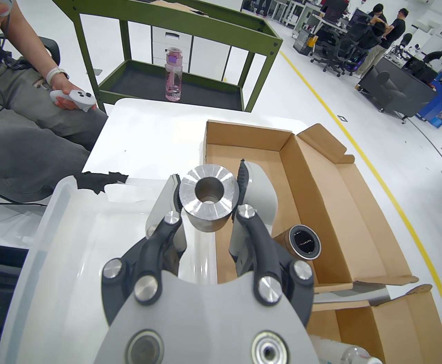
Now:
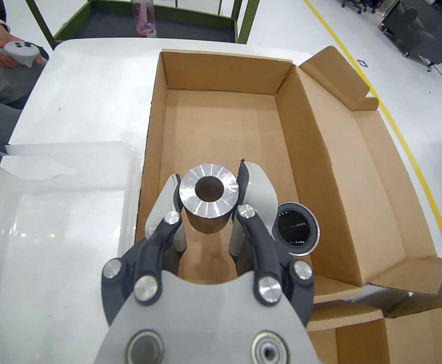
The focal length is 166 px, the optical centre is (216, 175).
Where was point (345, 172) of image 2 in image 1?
[333, 207]
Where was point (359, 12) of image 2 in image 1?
[338, 75]
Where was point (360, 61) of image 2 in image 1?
[340, 116]
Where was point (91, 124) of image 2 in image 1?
[149, 165]
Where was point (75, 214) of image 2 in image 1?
[140, 232]
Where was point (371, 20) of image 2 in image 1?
[349, 81]
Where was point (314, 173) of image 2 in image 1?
[312, 208]
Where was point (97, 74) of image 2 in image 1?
[151, 128]
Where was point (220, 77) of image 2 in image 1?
[243, 138]
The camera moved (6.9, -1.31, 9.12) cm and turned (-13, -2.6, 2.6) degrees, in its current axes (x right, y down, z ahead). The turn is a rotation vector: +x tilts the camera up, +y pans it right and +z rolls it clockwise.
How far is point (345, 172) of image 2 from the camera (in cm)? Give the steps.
Same point in image 1: (333, 207)
Lens distortion: too large to triangulate
Depth by eye ≈ 20.1 cm
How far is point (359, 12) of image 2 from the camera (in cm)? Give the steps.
Same point in image 1: (338, 75)
Lens distortion: too large to triangulate
Depth by eye ≈ 223.0 cm
